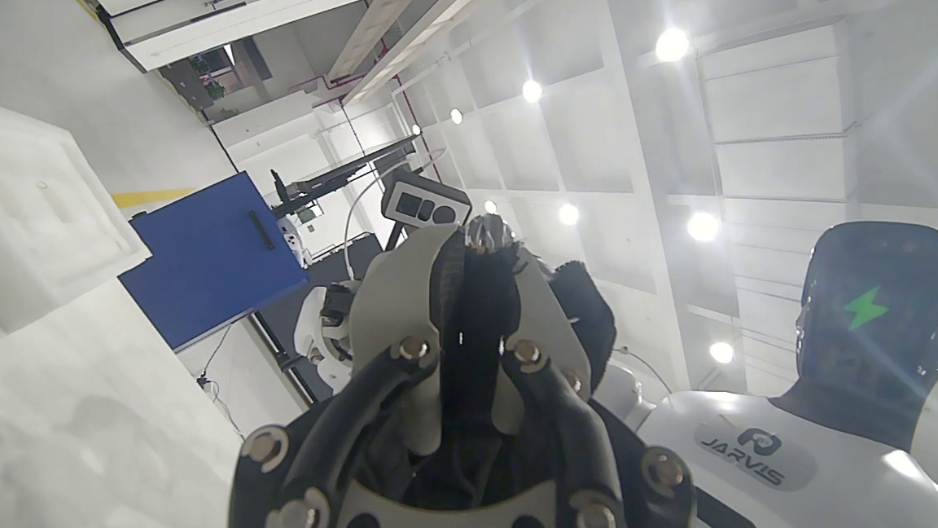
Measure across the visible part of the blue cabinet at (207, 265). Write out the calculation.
Real span ≈ 40.6 cm
Opposite edges: (174, 203), (235, 319)
Span in pixels = √((235 − 174)² + (319 − 203)²) = 131 px
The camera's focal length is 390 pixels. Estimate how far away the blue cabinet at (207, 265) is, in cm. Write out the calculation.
Distance = focal length × real span / span in pixels = 390 × 40.6 / 131 = 120.9 cm
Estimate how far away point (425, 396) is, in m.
0.092
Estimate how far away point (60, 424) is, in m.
0.292
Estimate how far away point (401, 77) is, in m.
7.110
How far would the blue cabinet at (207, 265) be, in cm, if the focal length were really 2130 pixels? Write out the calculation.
Distance = focal length × real span / span in pixels = 2130 × 40.6 / 131 = 660.1 cm
